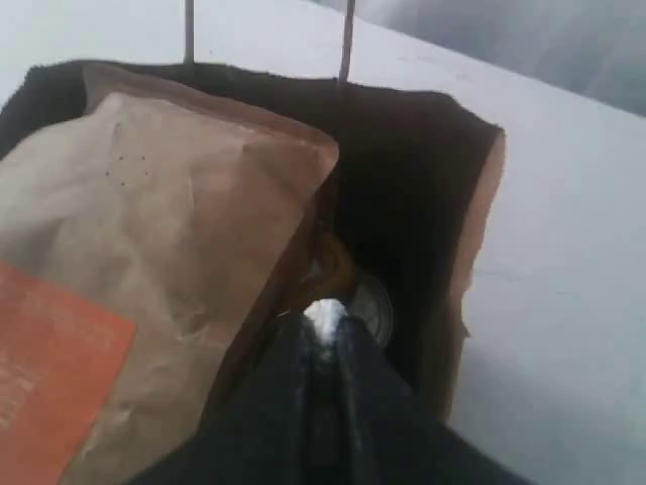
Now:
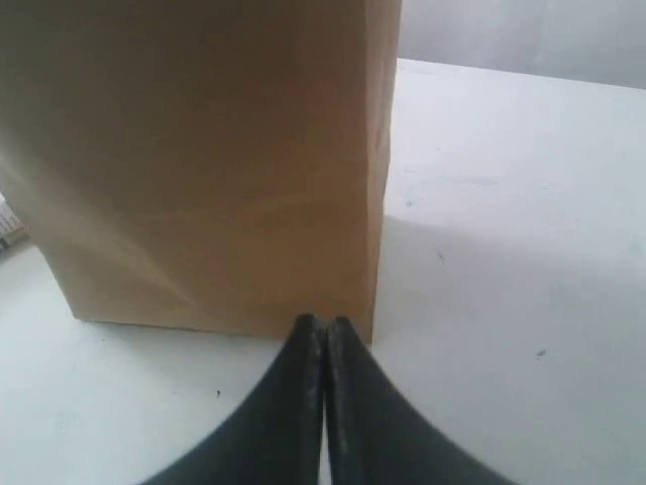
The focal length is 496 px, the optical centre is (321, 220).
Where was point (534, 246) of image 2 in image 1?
[545, 384]
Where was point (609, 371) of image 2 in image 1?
out of view
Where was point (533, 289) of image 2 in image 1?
[532, 442]
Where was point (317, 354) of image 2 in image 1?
on the gripper
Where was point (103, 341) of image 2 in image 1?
hidden
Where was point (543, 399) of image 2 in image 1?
out of view
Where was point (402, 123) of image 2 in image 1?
hidden
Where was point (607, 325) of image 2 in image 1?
out of view
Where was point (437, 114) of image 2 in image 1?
hidden
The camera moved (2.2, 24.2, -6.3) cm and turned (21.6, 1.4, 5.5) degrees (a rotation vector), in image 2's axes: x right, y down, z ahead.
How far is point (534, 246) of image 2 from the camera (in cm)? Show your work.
Match in image 1: (545, 384)
Lens distortion: small
Corrected for the turn = (545, 384) rotated by (-21.6, -1.4, -5.5) degrees = (606, 600)
Shift in y = 600 − 246 = 354 px
Pixels from centre = 600 − 220 = 380 px
Depth = (focal length × move down − pixels from centre × move ahead) ÷ shift = (496 × 24.2 − 380 × (-6.3)) ÷ 354 = (12003.2 − (-2394)) ÷ 354 = 14397.2 ÷ 354 = 40.7 cm
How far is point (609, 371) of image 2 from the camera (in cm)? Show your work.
Match in image 1: out of view, so can't triangulate
Estimated depth ≈ 32.0 cm
